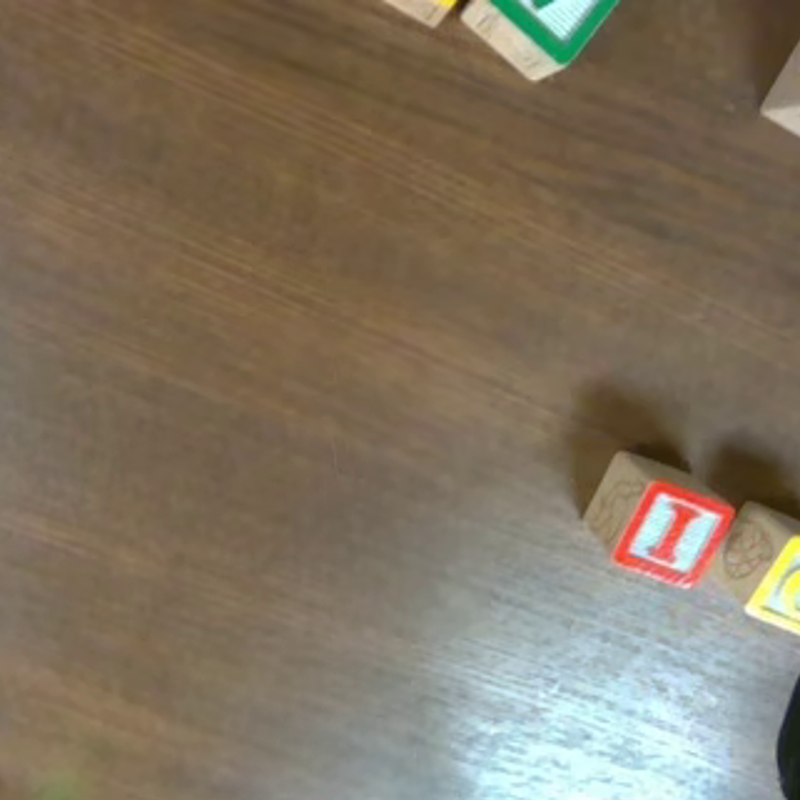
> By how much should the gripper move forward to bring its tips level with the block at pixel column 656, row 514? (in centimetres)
14.4 cm.
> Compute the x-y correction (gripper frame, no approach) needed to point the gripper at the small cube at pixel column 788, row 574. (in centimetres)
Right by 14.5 cm, down by 7.6 cm.
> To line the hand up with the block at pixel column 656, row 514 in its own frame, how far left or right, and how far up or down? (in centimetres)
Right by 10.0 cm, down by 5.5 cm.
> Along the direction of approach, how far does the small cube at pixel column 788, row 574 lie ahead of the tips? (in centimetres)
14.2 cm.
